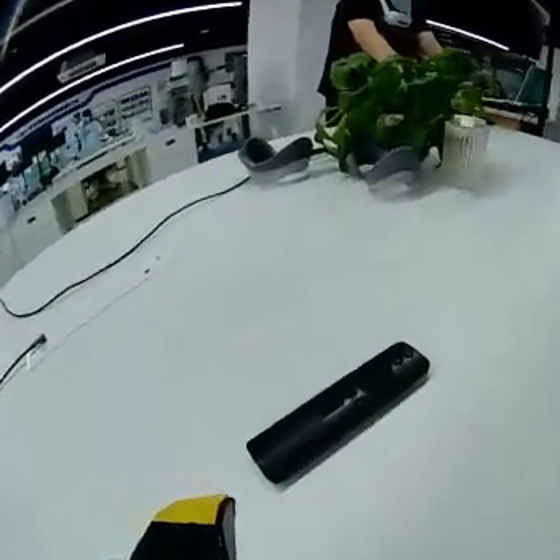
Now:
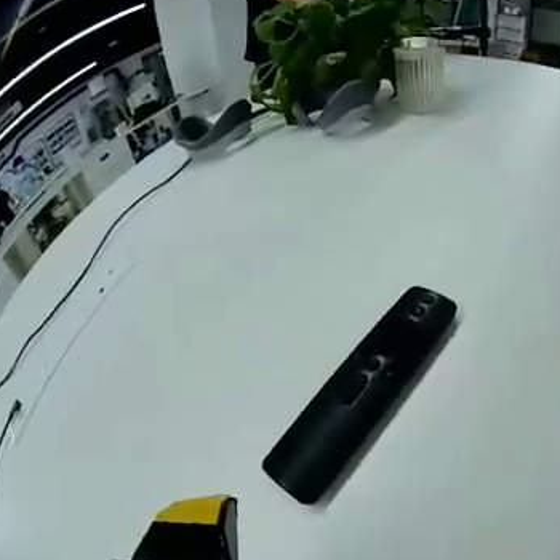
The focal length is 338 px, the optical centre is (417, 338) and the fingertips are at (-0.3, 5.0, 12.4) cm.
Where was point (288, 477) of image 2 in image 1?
[265, 458]
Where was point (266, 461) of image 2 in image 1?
[250, 442]
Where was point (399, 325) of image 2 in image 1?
[379, 369]
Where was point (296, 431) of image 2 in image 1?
[281, 426]
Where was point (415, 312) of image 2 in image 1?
[395, 362]
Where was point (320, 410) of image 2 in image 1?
[303, 416]
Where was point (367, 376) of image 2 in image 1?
[344, 401]
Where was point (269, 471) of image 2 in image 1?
[251, 450]
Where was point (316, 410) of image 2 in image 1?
[299, 415]
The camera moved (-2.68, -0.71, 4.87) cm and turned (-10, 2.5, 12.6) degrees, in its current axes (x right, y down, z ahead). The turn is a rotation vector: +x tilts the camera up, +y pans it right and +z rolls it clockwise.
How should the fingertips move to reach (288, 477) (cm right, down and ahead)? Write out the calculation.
In image 1: (265, 458)
Lens distortion: too large to triangulate
Depth ≈ 15.5 cm
Right of the camera ≈ -6.6 cm
Down from the camera ≈ 7.2 cm
Offset = (right, down, depth) - fingertips = (-6.6, 7.2, 15.5) - (-0.3, 5.0, 12.4) = (-6.3, 2.2, 3.1) cm
Between the fingers? no
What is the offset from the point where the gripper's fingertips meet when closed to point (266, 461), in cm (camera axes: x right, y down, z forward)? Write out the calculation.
In image 1: (250, 442)
Lens distortion: too large to triangulate
Depth ≈ 16.0 cm
Right of the camera ≈ -8.1 cm
Down from the camera ≈ 6.6 cm
Offset = (right, down, depth) - fingertips = (-8.1, 6.6, 16.0) - (-0.3, 5.0, 12.4) = (-7.8, 1.6, 3.6) cm
Between the fingers? no
